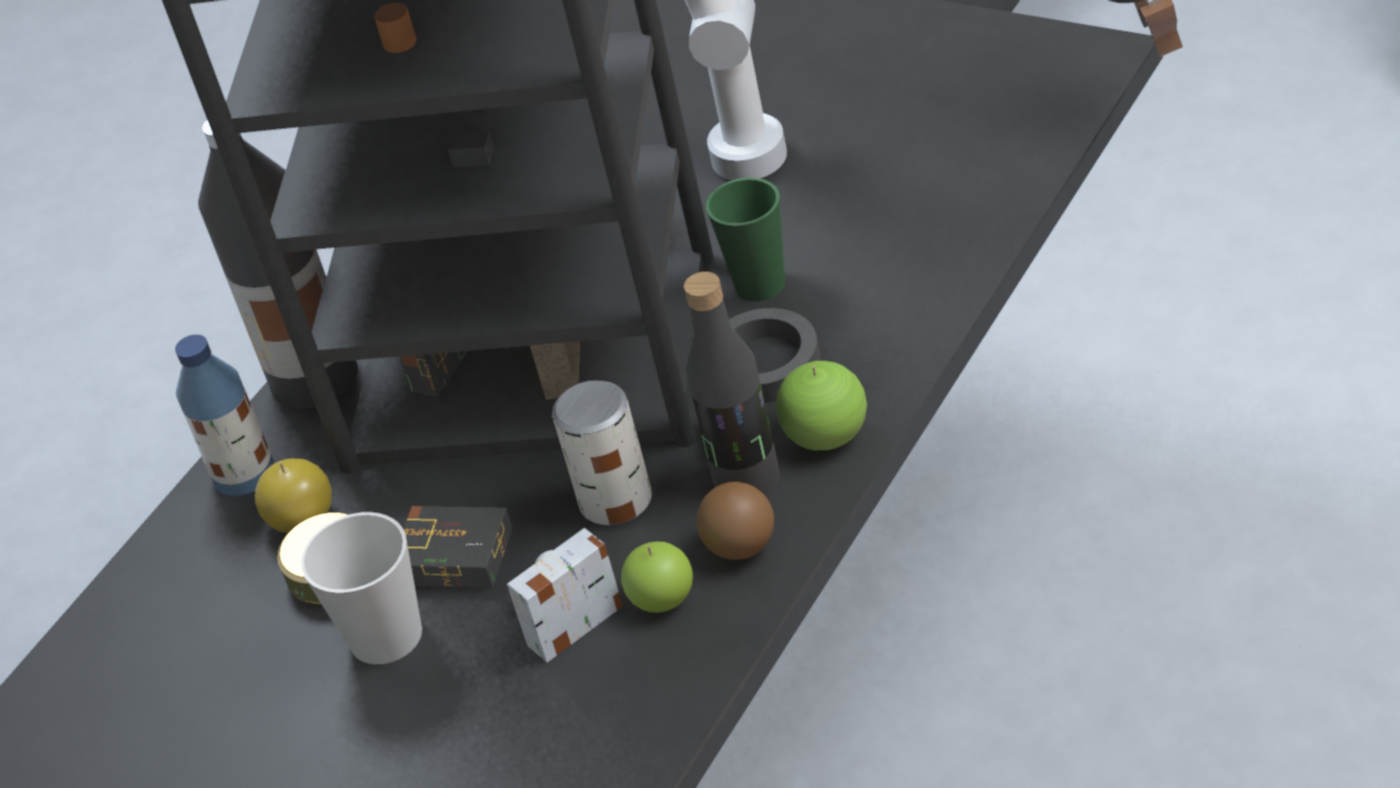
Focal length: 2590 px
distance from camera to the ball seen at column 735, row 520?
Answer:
2.20 meters
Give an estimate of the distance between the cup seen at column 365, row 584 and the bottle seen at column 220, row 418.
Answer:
0.23 meters
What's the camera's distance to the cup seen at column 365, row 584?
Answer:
2.25 meters
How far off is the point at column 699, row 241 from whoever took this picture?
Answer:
2.52 meters
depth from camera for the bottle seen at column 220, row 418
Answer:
2.35 meters
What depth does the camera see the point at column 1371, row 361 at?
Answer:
3.27 meters
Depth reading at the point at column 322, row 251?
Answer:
3.81 meters
